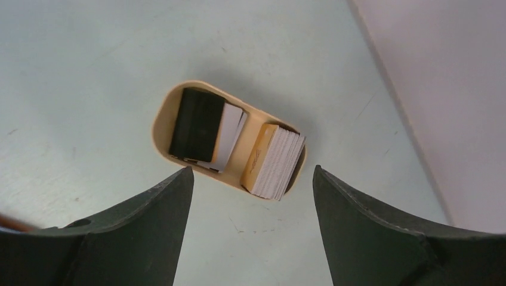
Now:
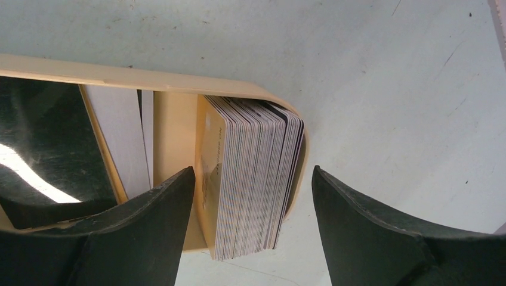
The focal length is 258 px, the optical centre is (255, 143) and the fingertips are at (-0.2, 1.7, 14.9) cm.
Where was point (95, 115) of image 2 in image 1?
[223, 118]
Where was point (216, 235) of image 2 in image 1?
[255, 182]
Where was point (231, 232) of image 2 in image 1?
[261, 185]
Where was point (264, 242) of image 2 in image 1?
[275, 195]
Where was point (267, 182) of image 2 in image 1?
[284, 165]
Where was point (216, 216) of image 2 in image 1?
[256, 176]
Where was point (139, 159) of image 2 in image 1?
[228, 145]
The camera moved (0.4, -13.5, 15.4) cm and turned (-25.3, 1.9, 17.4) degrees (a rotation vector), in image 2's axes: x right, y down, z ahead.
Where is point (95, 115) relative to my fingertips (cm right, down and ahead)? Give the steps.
Match in image 1: (223, 118)
Lens distortion: small
Without the rotation = (223, 118) rotated by (25.3, -1.9, -17.4) degrees = (183, 5)
Parallax in y = 5 - 115 = -110 px
Pixels from centre = 5 - 143 = -138 px
Depth = (focal length · move down - pixels from centre · move ahead) / parallax = (258 · (-13.5) - (-138) · 15.4) / (-110) = (-3483 - (-2125.2)) / (-110) = -1357.8 / (-110) = 12.3 cm
Right of the camera = (x - centre x) · depth / focal length = (95 - 255) · 12.3 / 258 = -7.6 cm
Down from the camera = (y - centre y) · depth / focal length = (115 - 143) · 12.3 / 258 = -1.3 cm
From the fingertips = (right, down, depth) - fingertips = (-7.6, -1.3, 12.3) - (-0.2, 1.7, 14.9) = (-7.4, -3.0, -2.6) cm
Would the fingertips close on that exact spot? no
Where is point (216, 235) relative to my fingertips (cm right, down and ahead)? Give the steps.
Match in image 1: (255, 182)
Lens distortion: small
Without the rotation = (255, 182) rotated by (25.3, -1.9, -17.4) degrees = (241, 67)
Parallax in y = 67 - 235 = -168 px
Pixels from centre = 67 - 143 = -76 px
Depth = (focal length · move down - pixels from centre · move ahead) / parallax = (258 · (-13.5) - (-76) · 15.4) / (-168) = (-3483 - (-1170.4)) / (-168) = -2312.6 / (-168) = 13.8 cm
Right of the camera = (x - centre x) · depth / focal length = (216 - 255) · 13.8 / 258 = -2.1 cm
Down from the camera = (y - centre y) · depth / focal length = (235 - 143) · 13.8 / 258 = 4.9 cm
From the fingertips = (right, down, depth) - fingertips = (-2.1, 4.9, 13.8) - (-0.2, 1.7, 14.9) = (-1.9, 3.2, -1.1) cm
Would the fingertips close on that exact spot? maybe
